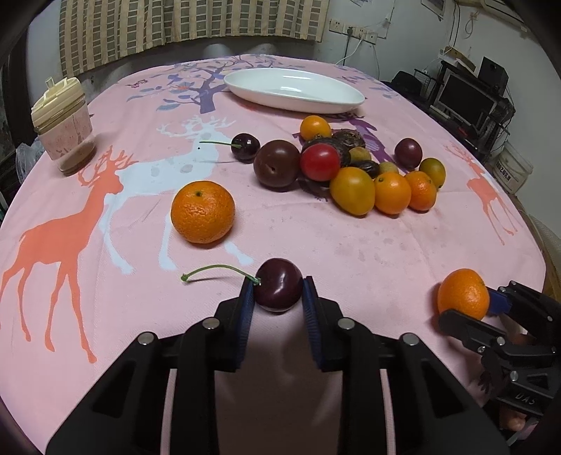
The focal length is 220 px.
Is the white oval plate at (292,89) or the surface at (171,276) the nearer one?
The surface at (171,276).
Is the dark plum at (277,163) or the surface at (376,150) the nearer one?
The dark plum at (277,163).
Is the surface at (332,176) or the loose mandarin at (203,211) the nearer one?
The loose mandarin at (203,211).
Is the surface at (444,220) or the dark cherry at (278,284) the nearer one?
The dark cherry at (278,284).
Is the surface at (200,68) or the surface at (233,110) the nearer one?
The surface at (233,110).
